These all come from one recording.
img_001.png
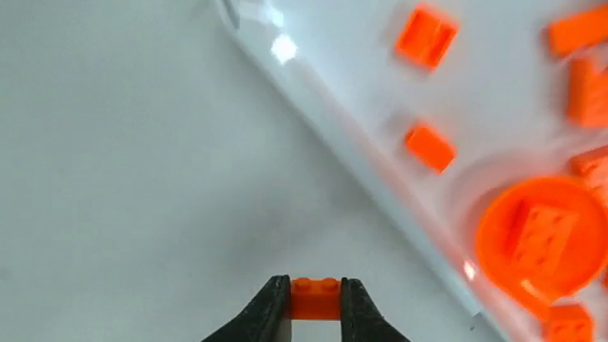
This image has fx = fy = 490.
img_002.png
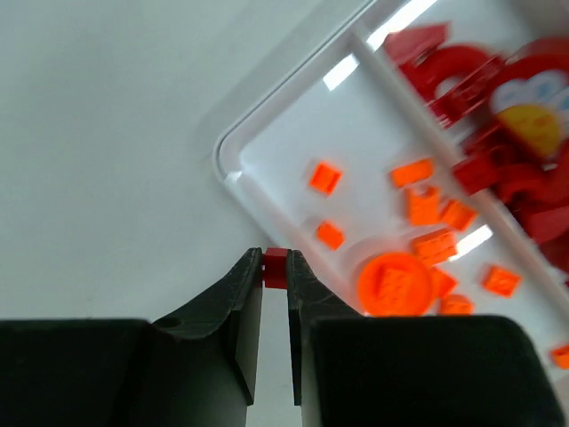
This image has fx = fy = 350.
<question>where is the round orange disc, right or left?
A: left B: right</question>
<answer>B</answer>
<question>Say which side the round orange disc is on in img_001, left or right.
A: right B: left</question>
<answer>A</answer>
